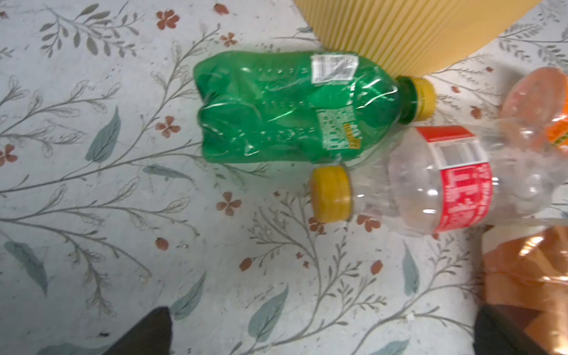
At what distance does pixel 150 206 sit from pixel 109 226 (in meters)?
0.023

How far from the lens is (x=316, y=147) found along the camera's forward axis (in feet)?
0.601

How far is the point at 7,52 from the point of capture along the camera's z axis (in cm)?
21.3

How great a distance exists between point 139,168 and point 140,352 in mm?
135

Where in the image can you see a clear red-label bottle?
(443, 182)

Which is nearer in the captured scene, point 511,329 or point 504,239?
point 511,329

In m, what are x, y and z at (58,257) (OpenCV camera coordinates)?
(-0.121, 0.039, 0.189)

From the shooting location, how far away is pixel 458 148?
6.18 inches

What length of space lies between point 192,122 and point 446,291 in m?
0.200

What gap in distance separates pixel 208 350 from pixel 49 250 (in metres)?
0.101

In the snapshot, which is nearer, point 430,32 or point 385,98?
point 430,32

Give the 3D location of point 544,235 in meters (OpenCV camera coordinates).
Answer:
(0.140, 0.029, 0.151)

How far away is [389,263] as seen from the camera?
0.662 feet

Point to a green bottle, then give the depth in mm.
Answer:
[291, 108], 180 mm

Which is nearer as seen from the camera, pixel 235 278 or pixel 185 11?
pixel 235 278

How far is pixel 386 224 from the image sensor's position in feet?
0.618

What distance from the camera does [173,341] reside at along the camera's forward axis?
18.3cm

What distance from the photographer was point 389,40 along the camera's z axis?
0.181 meters

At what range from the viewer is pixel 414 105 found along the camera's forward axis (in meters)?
0.199
